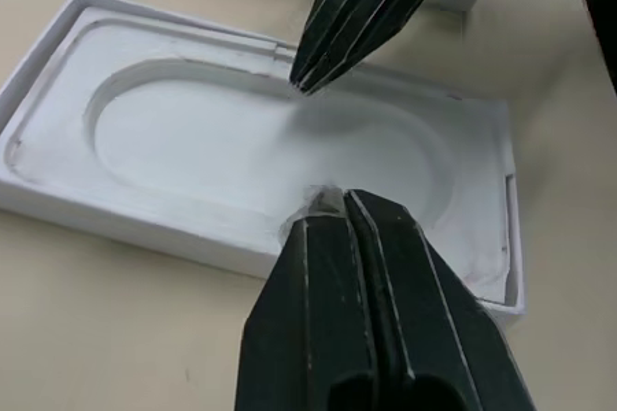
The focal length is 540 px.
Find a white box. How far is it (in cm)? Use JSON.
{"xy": [122, 218], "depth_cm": 17.1}
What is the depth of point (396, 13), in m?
0.185
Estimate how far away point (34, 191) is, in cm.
16.9
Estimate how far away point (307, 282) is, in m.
0.066
